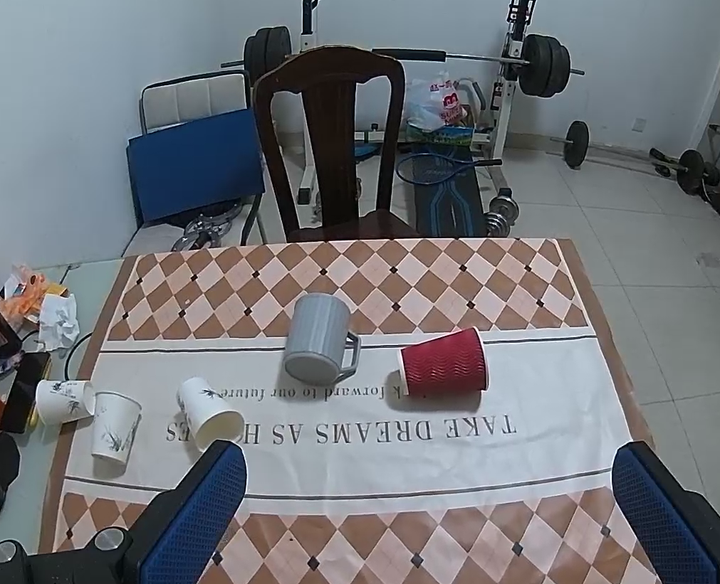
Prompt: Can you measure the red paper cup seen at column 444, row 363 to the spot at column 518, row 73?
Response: 184.4 cm.

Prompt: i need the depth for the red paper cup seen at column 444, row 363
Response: 53.8 cm.

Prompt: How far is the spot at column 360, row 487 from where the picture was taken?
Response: 49.9 cm.

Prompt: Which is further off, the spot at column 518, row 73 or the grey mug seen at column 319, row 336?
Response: The spot at column 518, row 73.

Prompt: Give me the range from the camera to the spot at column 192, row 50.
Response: 164.1 cm.

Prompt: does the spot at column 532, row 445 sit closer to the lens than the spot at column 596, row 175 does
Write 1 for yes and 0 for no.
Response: 1

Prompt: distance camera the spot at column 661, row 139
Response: 231.7 cm.

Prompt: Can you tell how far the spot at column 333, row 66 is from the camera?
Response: 106.6 cm.

